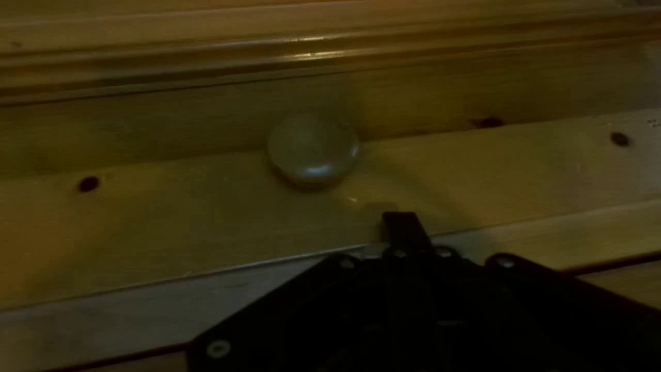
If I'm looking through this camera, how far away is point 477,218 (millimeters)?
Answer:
185 millimetres
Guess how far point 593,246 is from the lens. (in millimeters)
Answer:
181 millimetres
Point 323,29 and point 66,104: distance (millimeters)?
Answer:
160 millimetres
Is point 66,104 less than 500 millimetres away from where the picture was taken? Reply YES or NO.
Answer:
YES
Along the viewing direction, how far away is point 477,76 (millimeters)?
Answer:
247 millimetres
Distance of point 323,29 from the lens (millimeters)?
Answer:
248 millimetres
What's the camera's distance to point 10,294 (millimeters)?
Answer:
155 millimetres
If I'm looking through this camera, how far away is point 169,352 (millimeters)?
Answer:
148 millimetres
